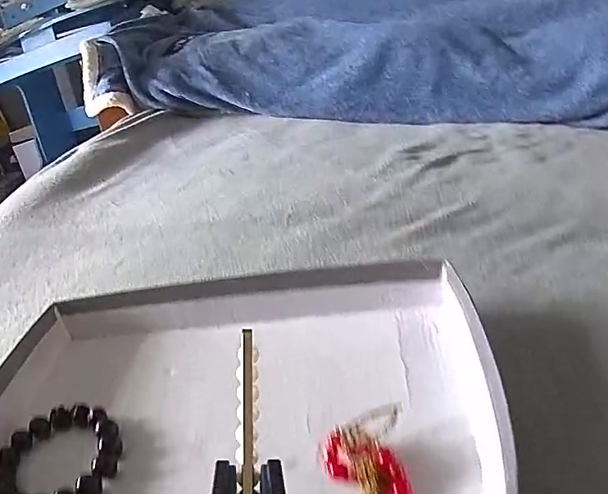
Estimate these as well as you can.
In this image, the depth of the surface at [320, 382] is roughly 28.2 centimeters.
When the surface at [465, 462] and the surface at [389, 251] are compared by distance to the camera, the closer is the surface at [465, 462].
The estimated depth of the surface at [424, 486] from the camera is 21.0 centimeters.
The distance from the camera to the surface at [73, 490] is 21.7 centimeters.
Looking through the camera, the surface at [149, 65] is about 101.9 centimeters away.
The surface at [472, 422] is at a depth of 23.9 centimeters.
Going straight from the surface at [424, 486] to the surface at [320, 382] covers 9.2 centimeters.
